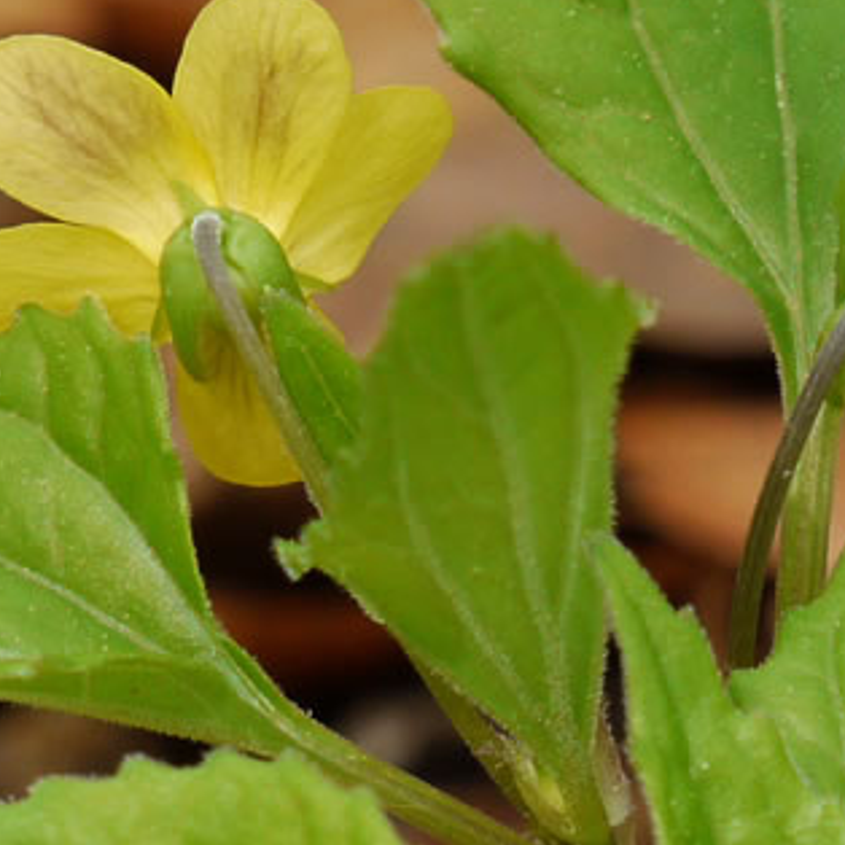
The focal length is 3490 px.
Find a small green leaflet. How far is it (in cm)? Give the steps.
Location: (488, 491)
Endpoints: (483, 243), (569, 819)
Apparent size = √((569 − 483)² + (819 − 243)²) = 582 px
Actual size ≈ 1.8 cm
Depth = focal length × actual size ÷ apparent size = 3490 × 1.8 ÷ 582 = 10.8 cm
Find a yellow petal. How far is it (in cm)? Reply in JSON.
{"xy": [79, 138], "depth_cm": 12.7}
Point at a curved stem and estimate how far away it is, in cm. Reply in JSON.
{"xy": [792, 453], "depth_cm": 11.9}
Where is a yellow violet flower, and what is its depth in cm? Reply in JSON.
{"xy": [170, 157], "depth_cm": 12.9}
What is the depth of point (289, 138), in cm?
12.8
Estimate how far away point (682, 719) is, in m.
0.11
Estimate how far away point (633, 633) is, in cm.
10.8
